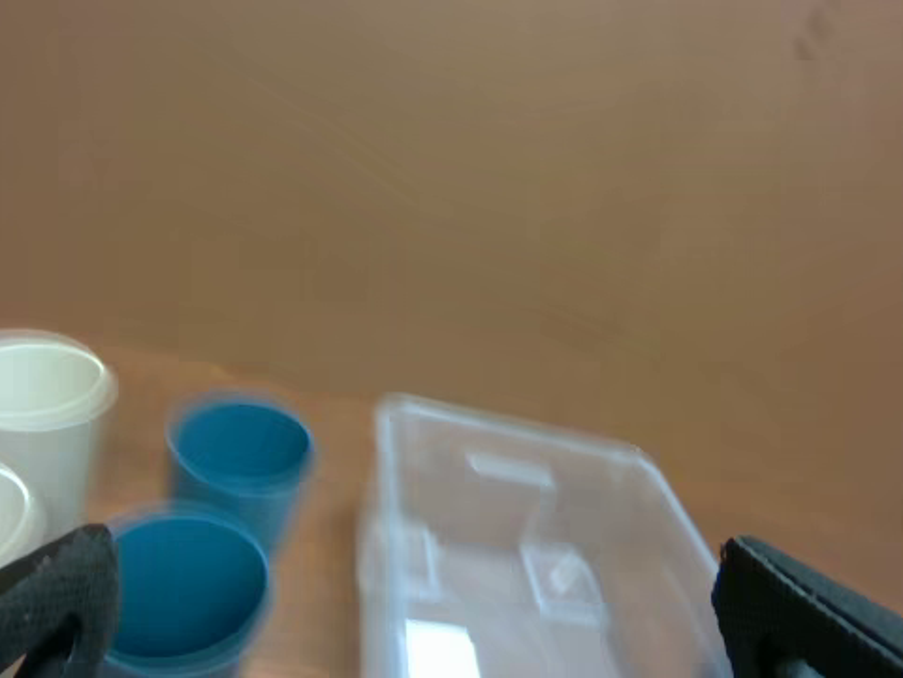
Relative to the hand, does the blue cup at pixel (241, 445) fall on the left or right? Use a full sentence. Relative to my fingers, the blue cup at pixel (241, 445) is on my left.
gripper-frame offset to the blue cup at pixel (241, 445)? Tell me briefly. Move 5.0 inches left, 7.3 inches down and 11.2 inches forward.
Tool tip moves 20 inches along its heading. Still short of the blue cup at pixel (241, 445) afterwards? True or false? False.
